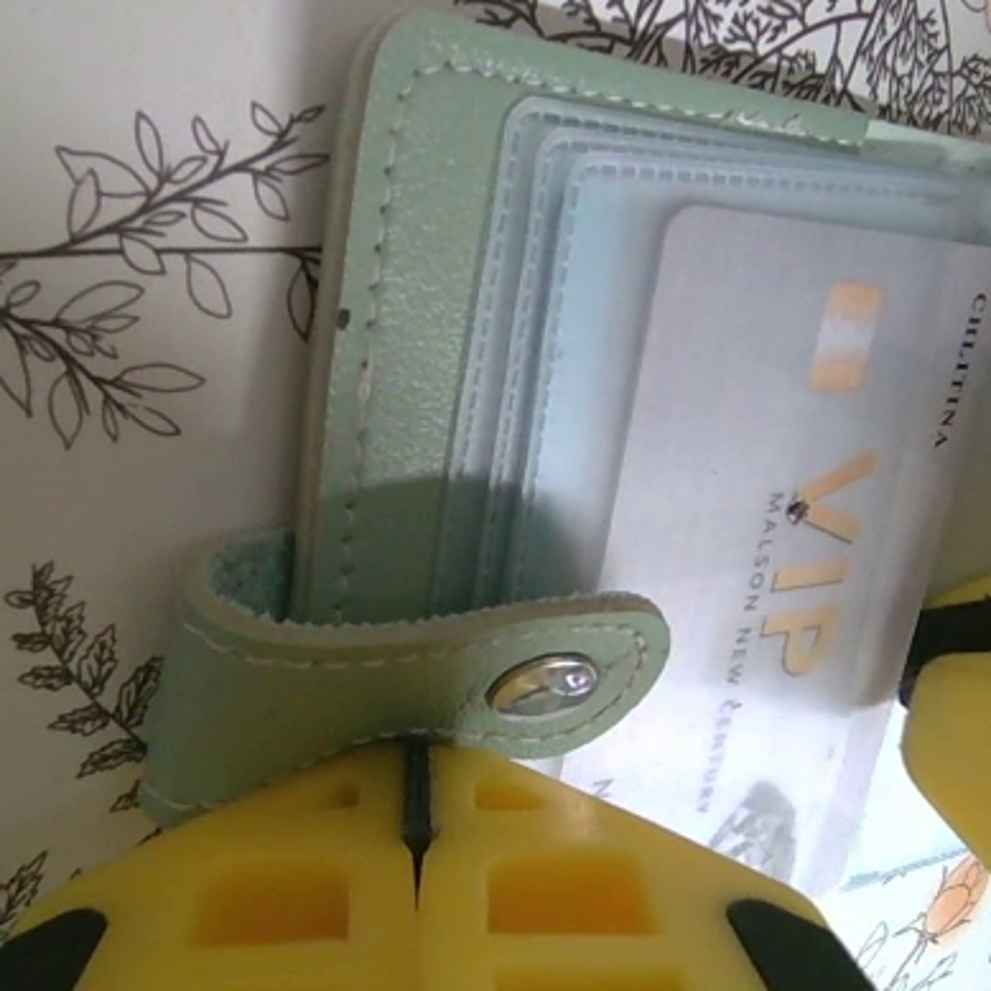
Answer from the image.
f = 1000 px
The approach-axis offset between the TCP and the holder @ (413, 278) is 0.6 centimetres.
Lining the jaws up with the strap @ (388, 673) requires a translation of 0.2 centimetres to the left and 2.1 centimetres up.
To face the holder @ (413, 278) head-on, the hand should translate 0.0 centimetres to the left and 4.9 centimetres up.
